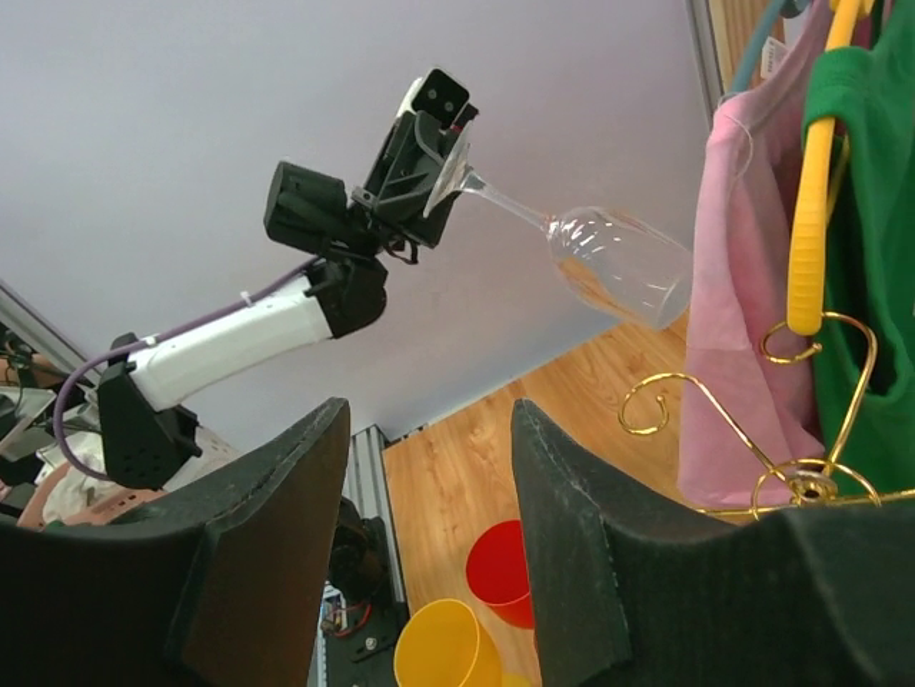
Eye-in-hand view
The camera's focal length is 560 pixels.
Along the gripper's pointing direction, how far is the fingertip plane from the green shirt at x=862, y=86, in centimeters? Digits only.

20

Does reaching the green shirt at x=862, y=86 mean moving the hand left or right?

right

